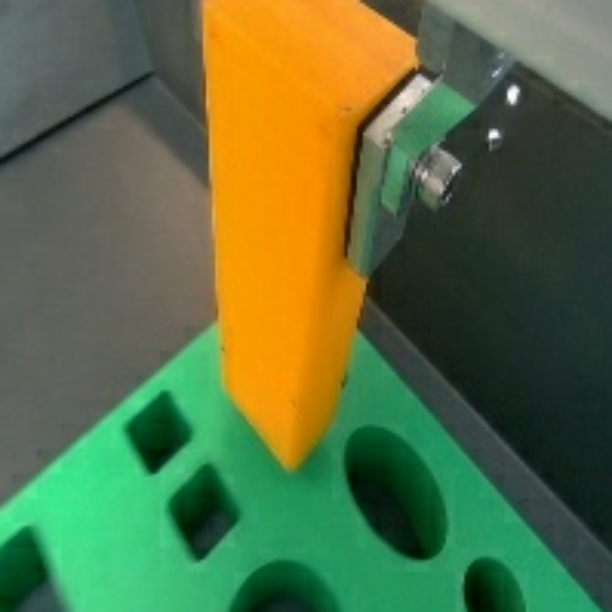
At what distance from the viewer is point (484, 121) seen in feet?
0.859

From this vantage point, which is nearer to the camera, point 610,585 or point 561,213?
point 561,213

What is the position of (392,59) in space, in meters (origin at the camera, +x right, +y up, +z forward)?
(0.021, 0.045, 0.115)

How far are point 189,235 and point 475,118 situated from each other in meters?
0.210

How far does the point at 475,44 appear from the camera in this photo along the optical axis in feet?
0.308

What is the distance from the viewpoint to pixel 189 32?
396 mm

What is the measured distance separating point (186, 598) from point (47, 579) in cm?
9.4

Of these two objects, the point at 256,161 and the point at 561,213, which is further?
the point at 561,213

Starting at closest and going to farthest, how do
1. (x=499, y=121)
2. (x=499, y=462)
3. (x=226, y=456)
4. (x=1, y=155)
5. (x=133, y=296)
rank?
(x=226, y=456), (x=499, y=121), (x=499, y=462), (x=133, y=296), (x=1, y=155)

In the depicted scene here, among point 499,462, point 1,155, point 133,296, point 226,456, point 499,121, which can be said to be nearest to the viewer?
point 226,456

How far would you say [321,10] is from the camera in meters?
0.122

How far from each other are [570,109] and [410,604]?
0.613 ft

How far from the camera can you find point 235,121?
0.423 ft

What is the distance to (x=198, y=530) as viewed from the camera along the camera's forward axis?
0.852ft

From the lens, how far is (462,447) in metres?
0.298

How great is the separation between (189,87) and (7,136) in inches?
6.21

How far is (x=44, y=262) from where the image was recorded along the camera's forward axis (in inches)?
13.46

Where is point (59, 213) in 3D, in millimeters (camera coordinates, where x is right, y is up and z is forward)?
(-195, 55, 364)

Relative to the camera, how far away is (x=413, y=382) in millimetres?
316

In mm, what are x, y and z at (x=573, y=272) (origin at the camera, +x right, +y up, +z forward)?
(136, 13, 252)

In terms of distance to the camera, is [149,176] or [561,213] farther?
[149,176]

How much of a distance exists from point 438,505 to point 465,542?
0.018 metres

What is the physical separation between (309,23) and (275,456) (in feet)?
0.528
